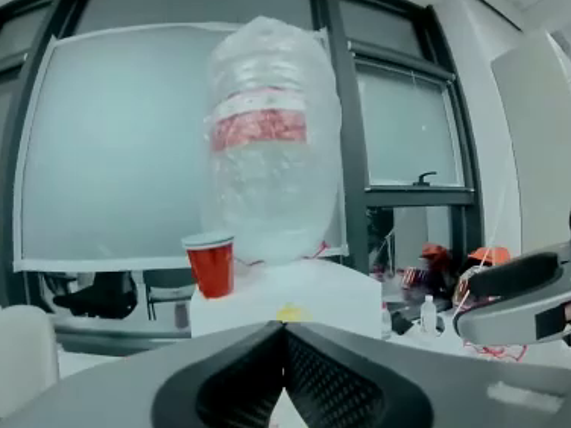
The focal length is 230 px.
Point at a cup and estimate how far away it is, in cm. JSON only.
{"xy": [211, 267], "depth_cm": 28.5}
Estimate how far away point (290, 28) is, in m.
0.360
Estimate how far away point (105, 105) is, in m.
0.886
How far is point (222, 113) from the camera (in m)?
0.380
